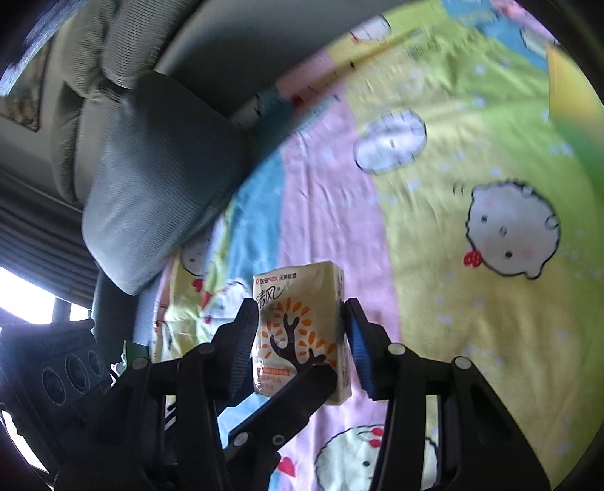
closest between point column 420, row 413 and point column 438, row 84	point column 420, row 413
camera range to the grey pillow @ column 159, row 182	0.326 m
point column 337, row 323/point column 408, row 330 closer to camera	point column 337, row 323
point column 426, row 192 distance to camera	0.151 m
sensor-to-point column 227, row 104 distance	0.416 m
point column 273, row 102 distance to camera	0.378 m
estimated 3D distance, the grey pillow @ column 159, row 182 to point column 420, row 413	0.420 m
